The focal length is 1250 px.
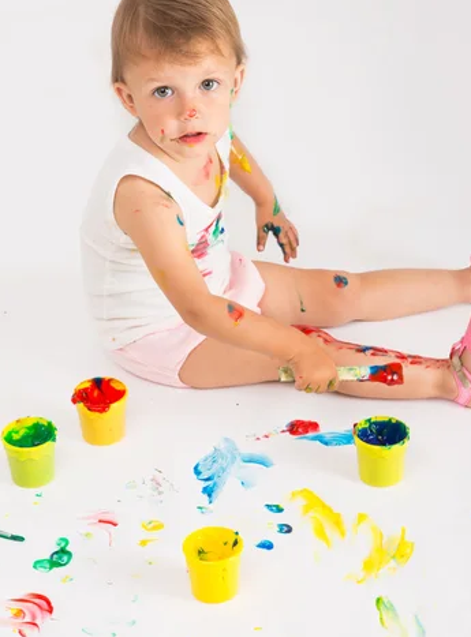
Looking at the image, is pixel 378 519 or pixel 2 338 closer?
pixel 378 519

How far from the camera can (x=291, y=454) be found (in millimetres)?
2232

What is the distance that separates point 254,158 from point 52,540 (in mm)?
1268

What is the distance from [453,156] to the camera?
3.32m

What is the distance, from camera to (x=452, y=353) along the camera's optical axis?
2.40 m

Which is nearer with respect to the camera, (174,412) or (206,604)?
(206,604)

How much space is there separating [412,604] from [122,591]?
0.44 meters

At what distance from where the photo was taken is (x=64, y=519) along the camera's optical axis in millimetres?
2069

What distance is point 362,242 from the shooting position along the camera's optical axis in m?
3.07

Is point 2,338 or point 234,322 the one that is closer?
point 234,322

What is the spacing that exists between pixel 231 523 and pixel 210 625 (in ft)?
0.83

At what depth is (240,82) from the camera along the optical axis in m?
2.34

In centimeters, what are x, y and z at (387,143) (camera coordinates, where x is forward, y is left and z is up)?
(332, -40, 46)

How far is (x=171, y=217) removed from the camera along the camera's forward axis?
90.5 inches

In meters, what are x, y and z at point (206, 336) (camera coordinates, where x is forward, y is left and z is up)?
(2.31, 0.05, -0.03)

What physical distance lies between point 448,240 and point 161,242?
1038mm

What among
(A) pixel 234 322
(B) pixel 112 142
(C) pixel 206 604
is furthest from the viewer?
(B) pixel 112 142

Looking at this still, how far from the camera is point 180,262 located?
2.23 meters

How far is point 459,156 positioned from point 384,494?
4.77 ft

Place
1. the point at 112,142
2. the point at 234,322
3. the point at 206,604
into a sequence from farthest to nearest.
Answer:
the point at 112,142, the point at 234,322, the point at 206,604

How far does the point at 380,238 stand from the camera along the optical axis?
3.08 meters

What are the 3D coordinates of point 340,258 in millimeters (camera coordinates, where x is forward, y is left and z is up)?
(2996, -252, 144)

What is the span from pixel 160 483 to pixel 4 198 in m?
1.28
